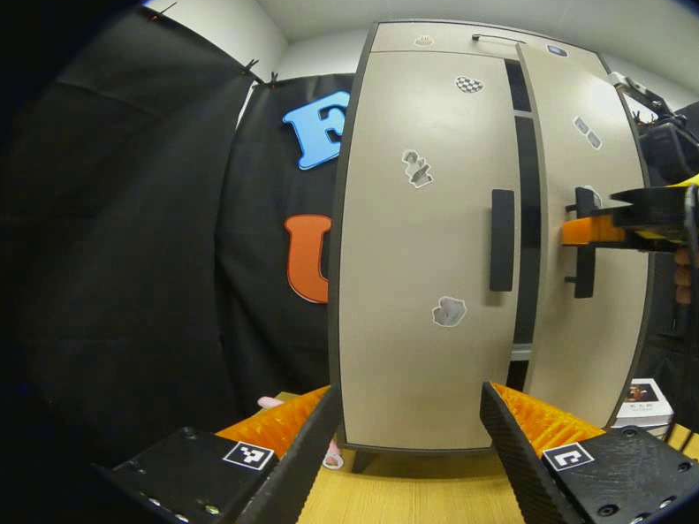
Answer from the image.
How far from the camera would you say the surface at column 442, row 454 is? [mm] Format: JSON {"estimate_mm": 337}
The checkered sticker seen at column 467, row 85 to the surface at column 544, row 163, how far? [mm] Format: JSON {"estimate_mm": 182}
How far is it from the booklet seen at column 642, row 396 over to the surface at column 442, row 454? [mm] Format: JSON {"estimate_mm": 538}
